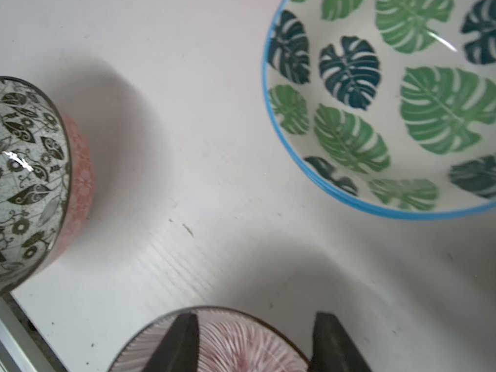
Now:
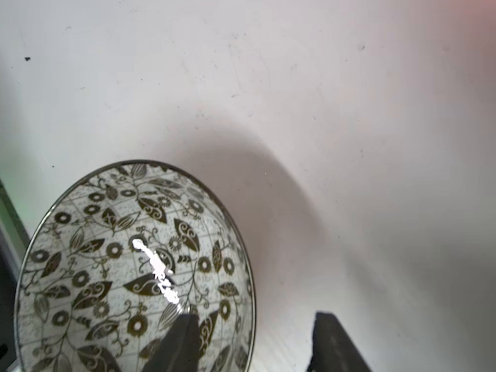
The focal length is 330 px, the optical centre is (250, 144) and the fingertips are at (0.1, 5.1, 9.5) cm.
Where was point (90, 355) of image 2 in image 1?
out of view
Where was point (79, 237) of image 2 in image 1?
out of view
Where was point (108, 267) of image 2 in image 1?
out of view
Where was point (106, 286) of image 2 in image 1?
out of view
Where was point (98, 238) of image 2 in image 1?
out of view
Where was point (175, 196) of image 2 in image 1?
[32, 114]
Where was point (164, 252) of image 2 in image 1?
[38, 167]
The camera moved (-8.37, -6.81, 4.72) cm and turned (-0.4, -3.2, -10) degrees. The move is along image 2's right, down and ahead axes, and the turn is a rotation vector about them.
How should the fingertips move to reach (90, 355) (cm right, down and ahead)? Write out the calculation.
Match in image 1: out of view, so can't triangulate
Depth ≈ 16.5 cm
Right of the camera ≈ -8.0 cm
Down from the camera ≈ 9.9 cm
From the fingertips = (right, down, depth) - fingertips = (-8.0, 9.9, 16.5) - (0.1, 5.1, 9.5) = (-8.1, 4.8, 7.0) cm
Between the fingers? no
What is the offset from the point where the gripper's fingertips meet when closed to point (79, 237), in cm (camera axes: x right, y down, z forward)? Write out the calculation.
Match in image 1: out of view, so can't triangulate
Depth ≈ 17.1 cm
Right of the camera ≈ -8.9 cm
Down from the camera ≈ 4.5 cm
From the fingertips = (right, down, depth) - fingertips = (-8.9, 4.5, 17.1) - (0.1, 5.1, 9.5) = (-9.0, -0.6, 7.6) cm
Between the fingers? no
